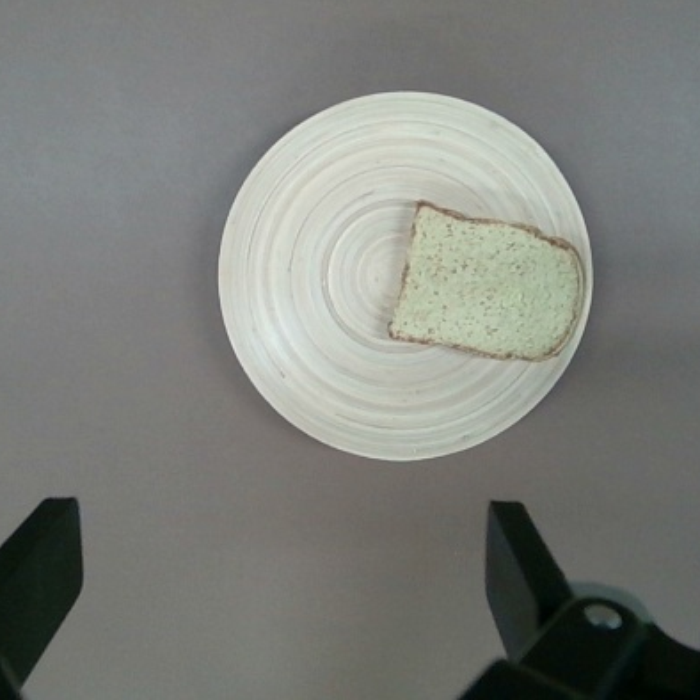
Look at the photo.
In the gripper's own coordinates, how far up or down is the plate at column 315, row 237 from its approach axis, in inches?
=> The up/down offset of the plate at column 315, row 237 from the tool axis, in gripper coordinates, is 2.5 inches up.
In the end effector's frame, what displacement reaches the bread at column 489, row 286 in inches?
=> Move the gripper 5.5 inches to the right, 0.9 inches up and 15.4 inches forward.
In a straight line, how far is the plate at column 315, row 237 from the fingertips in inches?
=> That's about 16.8 inches.
